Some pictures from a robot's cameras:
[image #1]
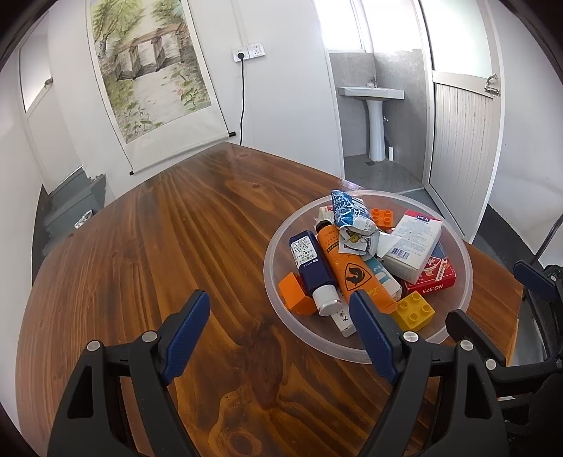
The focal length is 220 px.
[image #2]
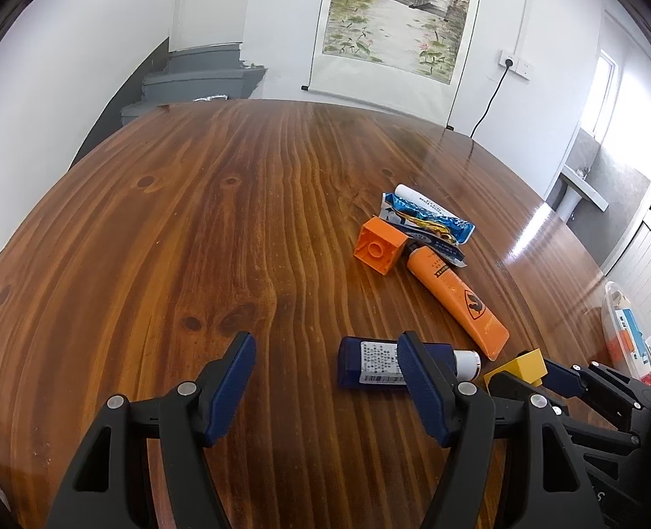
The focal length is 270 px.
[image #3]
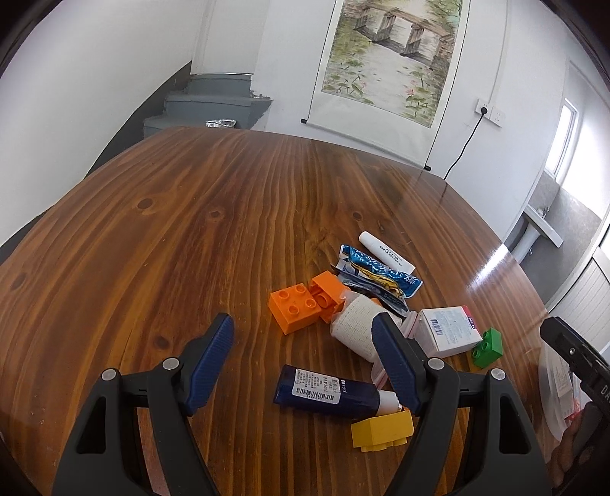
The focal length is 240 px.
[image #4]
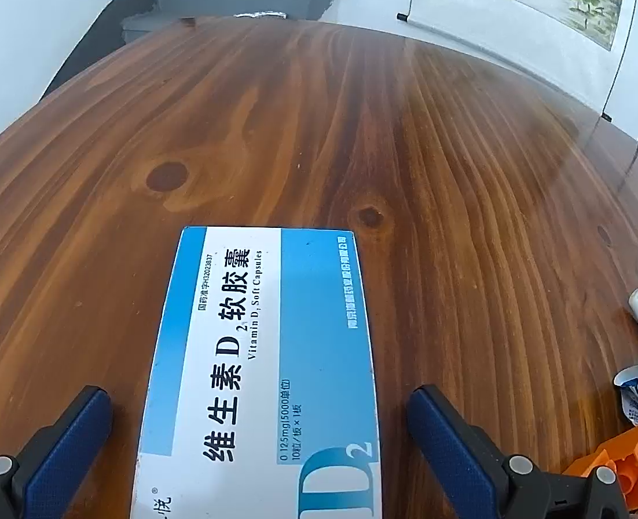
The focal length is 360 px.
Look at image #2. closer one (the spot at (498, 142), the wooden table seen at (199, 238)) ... The wooden table seen at (199, 238)
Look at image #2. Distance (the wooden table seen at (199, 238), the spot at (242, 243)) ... 0.038 meters
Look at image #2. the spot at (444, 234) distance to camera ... 0.205 meters
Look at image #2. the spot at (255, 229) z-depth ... 0.220 meters
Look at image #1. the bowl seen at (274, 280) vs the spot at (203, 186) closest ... The bowl seen at (274, 280)
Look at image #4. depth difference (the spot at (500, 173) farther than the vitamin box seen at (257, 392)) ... 0.123 meters
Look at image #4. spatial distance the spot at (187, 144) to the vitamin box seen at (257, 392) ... 0.164 meters
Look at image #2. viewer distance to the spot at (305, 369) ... 0.142 meters
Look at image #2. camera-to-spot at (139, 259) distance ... 0.175 meters
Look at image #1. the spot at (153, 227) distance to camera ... 0.404 meters
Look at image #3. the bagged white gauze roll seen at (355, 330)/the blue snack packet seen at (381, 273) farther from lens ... The blue snack packet
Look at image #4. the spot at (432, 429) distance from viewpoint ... 0.094 meters
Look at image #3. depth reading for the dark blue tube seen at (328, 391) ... 0.126 meters
